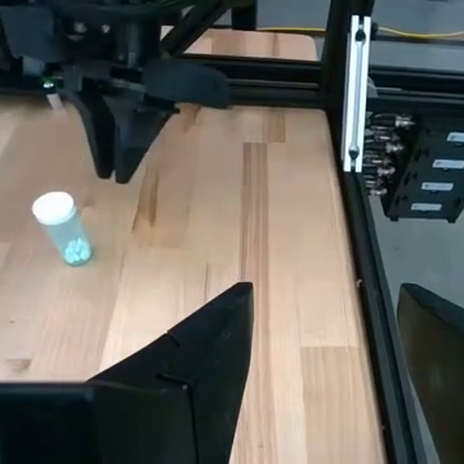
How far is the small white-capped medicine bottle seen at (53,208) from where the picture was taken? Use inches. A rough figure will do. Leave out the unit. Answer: 12
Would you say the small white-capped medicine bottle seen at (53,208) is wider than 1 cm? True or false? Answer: True
